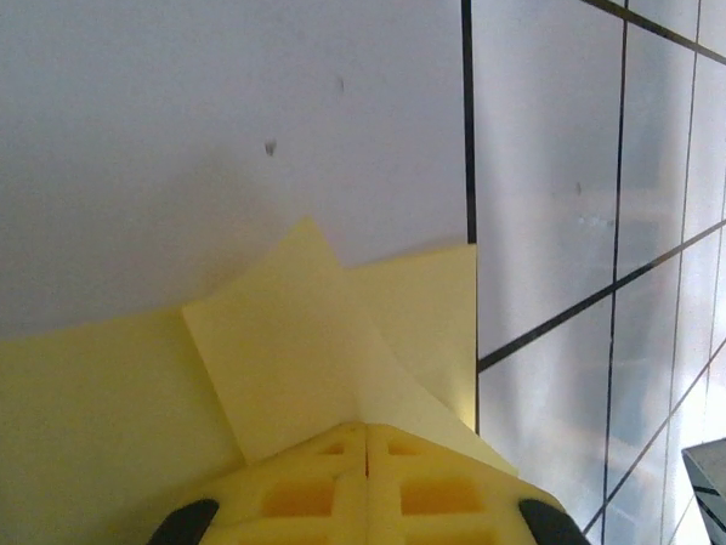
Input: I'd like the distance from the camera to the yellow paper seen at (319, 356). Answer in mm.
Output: 87 mm
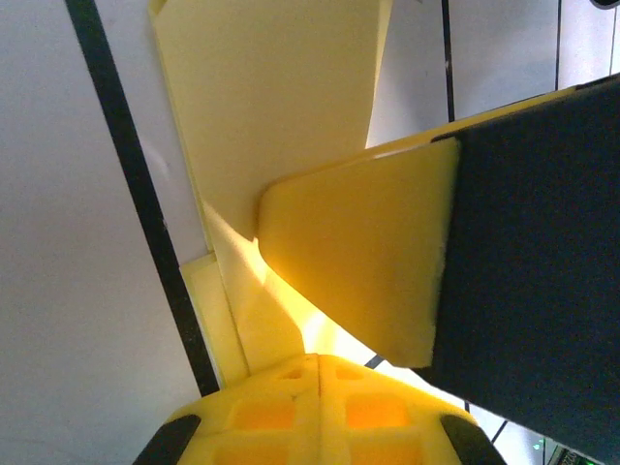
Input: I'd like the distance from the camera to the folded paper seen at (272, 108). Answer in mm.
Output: 78 mm
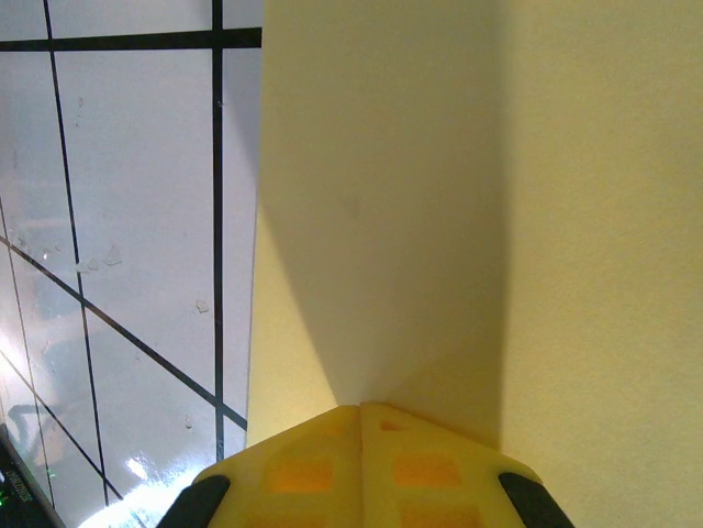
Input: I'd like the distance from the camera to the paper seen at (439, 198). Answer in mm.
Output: 72 mm
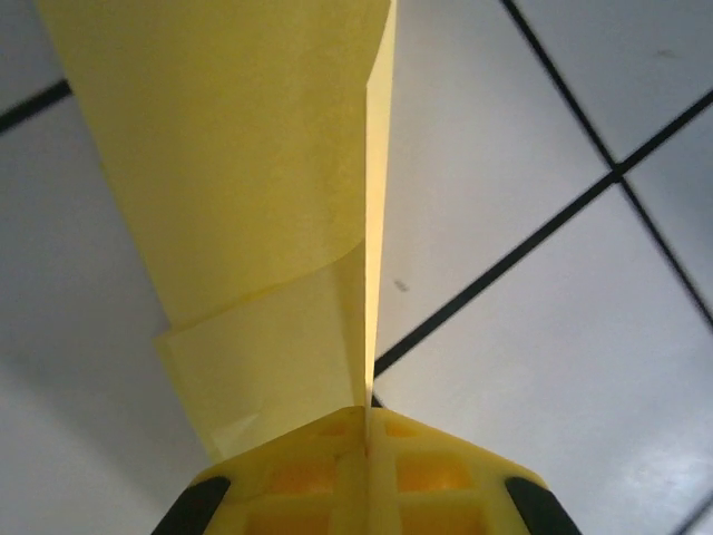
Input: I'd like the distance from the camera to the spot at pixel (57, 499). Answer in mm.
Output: 102 mm
